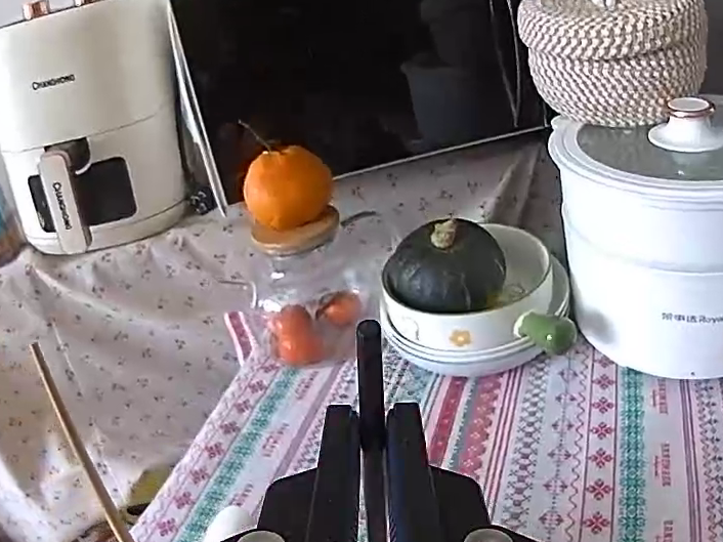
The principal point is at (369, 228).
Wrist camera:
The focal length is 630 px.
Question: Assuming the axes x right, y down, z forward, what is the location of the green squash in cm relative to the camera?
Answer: 6.0, 0.2, 51.4

